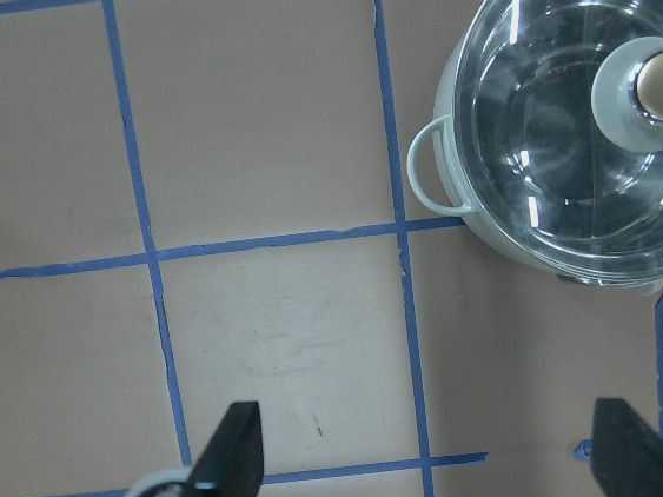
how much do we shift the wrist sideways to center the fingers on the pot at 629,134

Right by 133 mm

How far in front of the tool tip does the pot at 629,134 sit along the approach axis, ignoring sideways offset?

204 mm

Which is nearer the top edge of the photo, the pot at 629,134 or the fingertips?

The pot at 629,134

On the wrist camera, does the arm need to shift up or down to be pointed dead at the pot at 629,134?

Up

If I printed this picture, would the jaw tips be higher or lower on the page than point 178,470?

Higher

